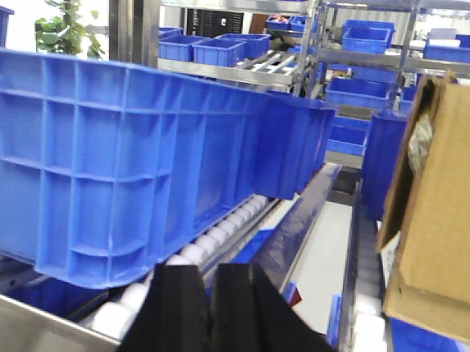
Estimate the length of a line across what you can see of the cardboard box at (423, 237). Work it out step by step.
Actual span ≈ 20.2 cm
Edges: (423, 79), (423, 327)
Span in the image = 327 - 79 = 248 px
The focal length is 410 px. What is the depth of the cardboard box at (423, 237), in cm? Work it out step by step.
Distance from the camera = focal length * actual span / span in the image = 410 * 20.2 / 248 = 33.4 cm
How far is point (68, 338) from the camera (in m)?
0.230
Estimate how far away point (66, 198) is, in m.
0.306
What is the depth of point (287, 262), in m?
0.379
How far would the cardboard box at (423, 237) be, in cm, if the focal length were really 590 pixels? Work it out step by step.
Distance from the camera = focal length * actual span / span in the image = 590 * 20.2 / 248 = 48.1 cm
